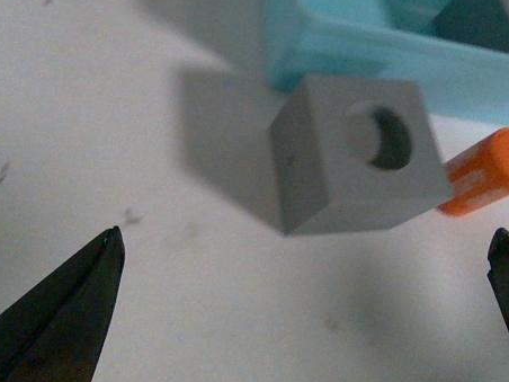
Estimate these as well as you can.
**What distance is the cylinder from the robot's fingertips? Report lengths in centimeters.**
Approximately 26.2 centimetres.

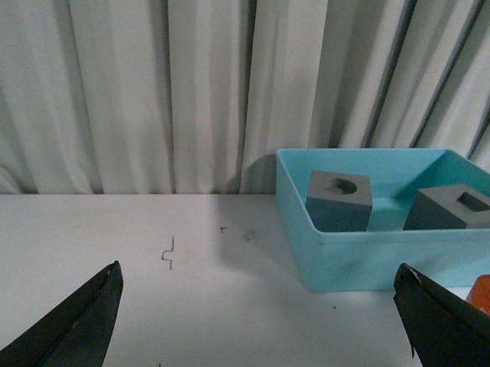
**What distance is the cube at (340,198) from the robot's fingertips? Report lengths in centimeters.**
Approximately 39.9 centimetres.

